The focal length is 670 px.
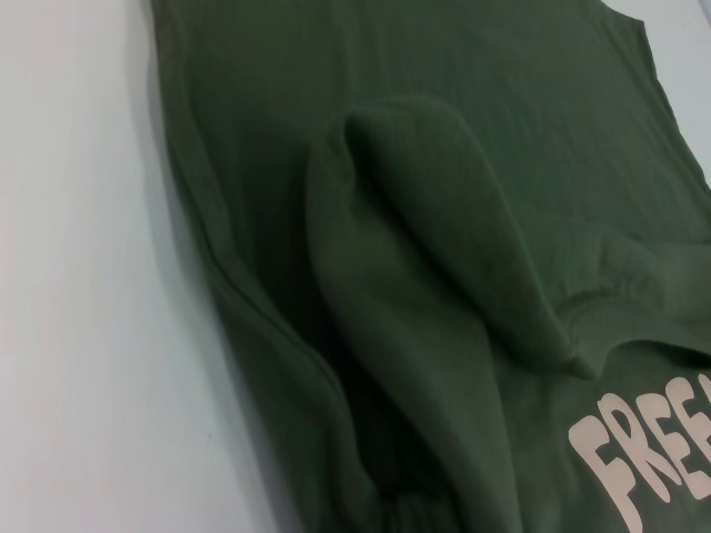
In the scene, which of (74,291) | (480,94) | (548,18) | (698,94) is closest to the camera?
(74,291)

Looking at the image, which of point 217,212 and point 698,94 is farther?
point 698,94

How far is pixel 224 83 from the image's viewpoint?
9.33 inches

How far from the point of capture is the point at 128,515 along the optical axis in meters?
0.156

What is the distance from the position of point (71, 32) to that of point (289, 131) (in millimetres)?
78

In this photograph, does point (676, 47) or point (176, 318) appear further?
point (676, 47)

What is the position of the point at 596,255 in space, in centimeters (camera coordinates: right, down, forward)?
(13.4, -0.8, 36.9)

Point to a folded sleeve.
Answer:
(444, 268)

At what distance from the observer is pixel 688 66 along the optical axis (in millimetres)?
727

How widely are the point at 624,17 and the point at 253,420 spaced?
561mm

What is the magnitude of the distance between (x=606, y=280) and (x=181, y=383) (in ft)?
0.869

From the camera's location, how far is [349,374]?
21.7cm

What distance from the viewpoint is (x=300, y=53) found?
27.4 centimetres

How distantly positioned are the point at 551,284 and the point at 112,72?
0.219 meters

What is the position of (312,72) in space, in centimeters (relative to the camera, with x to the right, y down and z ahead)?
(-1.4, -8.0, 27.3)

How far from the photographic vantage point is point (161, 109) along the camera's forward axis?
214 millimetres

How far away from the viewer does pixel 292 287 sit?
216 mm

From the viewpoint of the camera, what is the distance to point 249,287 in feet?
0.663
